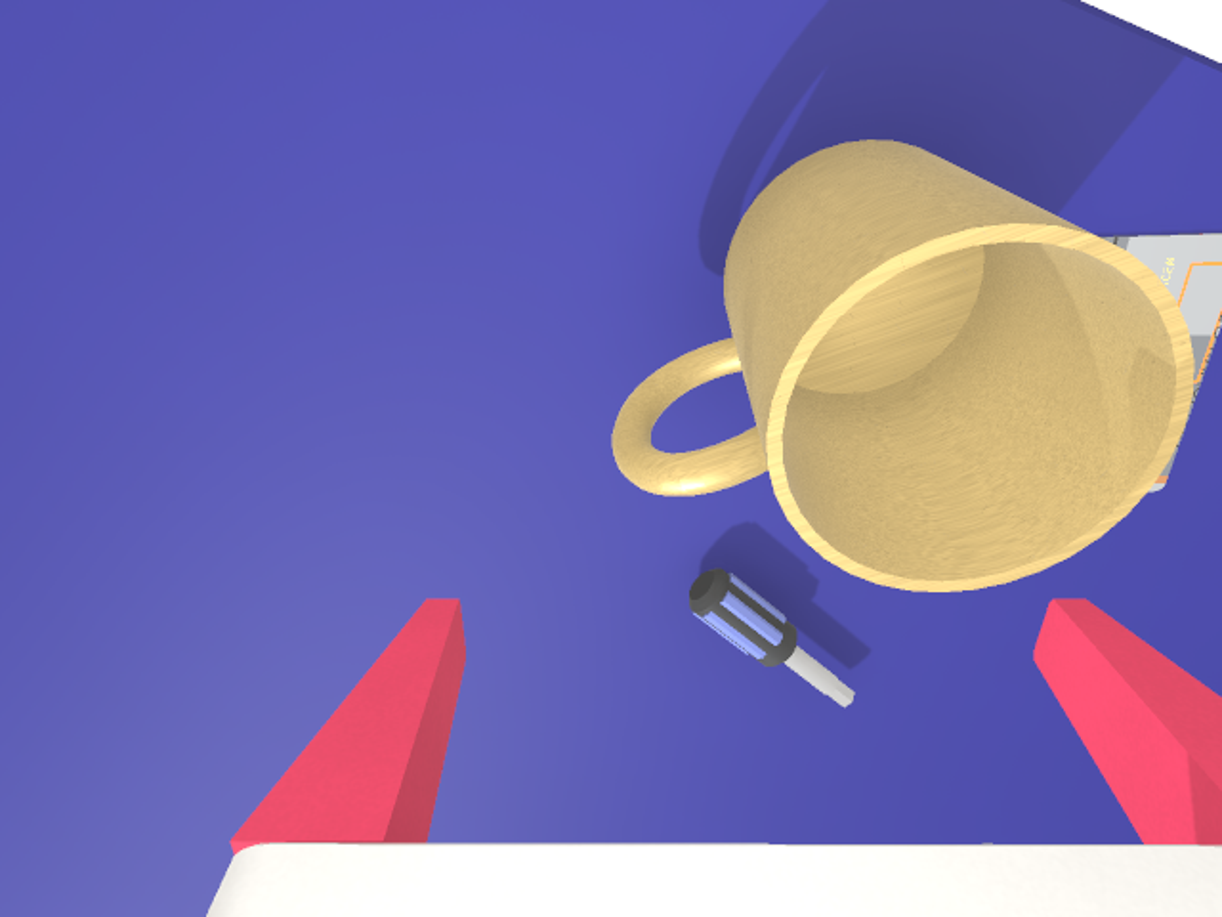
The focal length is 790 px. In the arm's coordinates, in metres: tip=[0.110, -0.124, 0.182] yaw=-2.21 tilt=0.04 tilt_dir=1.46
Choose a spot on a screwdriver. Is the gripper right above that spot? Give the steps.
Screwdriver: at (758, 629)
Where the gripper would land: (708, 375)
Gap right in the image ~ 0.021 m
Gap up in the image ~ -0.089 m
Image right, in the arm's axes = (cos(yaw), sin(yaw)) = (cos(-2.21), sin(-2.21)) = (-0.597, -0.803)
Image up, in the arm's axes = (-sin(yaw), cos(yaw)) = (0.803, -0.597)
Move = gap right * image right + gap up * image up = 0.021 * (-0.597, -0.803) + (-0.089) * (0.803, -0.597) = (-0.084, 0.036) m
Goal = tip + move = (0.110, -0.124) + (-0.084, 0.036) = (0.026, -0.088) m
Length of the move = sqrt((-0.084)**2 + 0.036**2) = 0.091 m
Lined up (within 0.02 m)? 0.091 >= 0.02, so no
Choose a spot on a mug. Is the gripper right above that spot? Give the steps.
Mug: at (928, 375)
Where the gripper would land: (708, 375)
Gap right in the image ~ 0.065 m
Gap up in the image ~ 0.005 m
Image right, in the arm's axes = (cos(yaw), sin(yaw)) = (cos(-2.21), sin(-2.21)) = (-0.597, -0.803)
Image up, in the arm's axes = (-sin(yaw), cos(yaw)) = (0.803, -0.597)
Move = gap right * image right + gap up * image up = 0.065 * (-0.597, -0.803) + 0.005 * (0.803, -0.597) = (-0.035, -0.055) m
Goal = tip + move = (0.110, -0.124) + (-0.035, -0.055) = (0.075, -0.179) m
Length of the move = sqrt((-0.035)**2 + (-0.055)**2) = 0.065 m
Lined up (within 0.02 m)? 0.065 >= 0.02, so no
